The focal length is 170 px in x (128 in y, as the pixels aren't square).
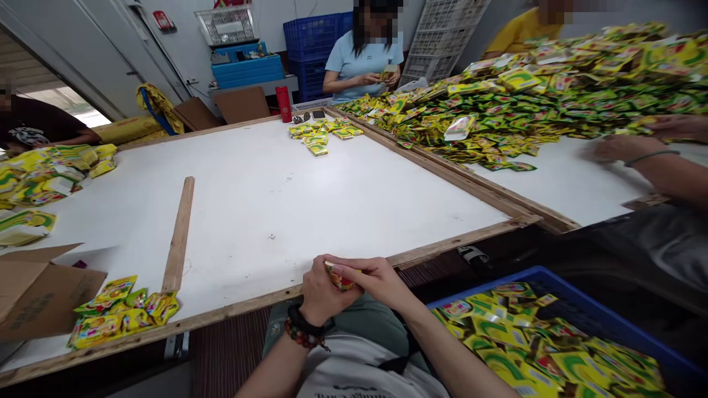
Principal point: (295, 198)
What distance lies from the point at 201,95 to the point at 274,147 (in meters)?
2.114

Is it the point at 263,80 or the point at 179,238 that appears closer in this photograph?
the point at 179,238

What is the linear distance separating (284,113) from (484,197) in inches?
39.76

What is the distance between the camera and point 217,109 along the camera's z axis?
2310 millimetres

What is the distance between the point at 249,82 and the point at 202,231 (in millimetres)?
2403

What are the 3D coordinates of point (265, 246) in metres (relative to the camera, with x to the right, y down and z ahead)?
(-0.075, 0.160, 0.434)

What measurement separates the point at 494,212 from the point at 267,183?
650 mm

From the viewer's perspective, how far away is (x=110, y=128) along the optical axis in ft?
5.385

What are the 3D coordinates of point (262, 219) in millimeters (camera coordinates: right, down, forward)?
(-94, 79, 495)

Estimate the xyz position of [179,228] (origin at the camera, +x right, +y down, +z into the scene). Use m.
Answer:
(-0.330, 0.111, 0.493)

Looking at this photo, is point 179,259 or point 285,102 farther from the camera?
point 285,102

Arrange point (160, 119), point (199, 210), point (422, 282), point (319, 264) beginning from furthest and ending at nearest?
point (160, 119), point (422, 282), point (199, 210), point (319, 264)

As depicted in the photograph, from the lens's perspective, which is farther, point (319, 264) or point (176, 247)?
point (176, 247)

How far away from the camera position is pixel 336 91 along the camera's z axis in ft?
3.693

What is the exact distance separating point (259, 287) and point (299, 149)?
2.237 ft

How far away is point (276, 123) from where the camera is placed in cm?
100.8

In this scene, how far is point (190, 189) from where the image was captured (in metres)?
0.632

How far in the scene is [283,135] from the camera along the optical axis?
2.929 feet

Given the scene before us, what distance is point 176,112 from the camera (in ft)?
5.976

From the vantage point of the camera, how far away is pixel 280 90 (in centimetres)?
88.7

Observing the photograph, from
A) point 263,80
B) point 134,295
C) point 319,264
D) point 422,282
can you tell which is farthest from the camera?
point 263,80

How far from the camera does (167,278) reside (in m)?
0.382

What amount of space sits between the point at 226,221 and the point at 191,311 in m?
0.267
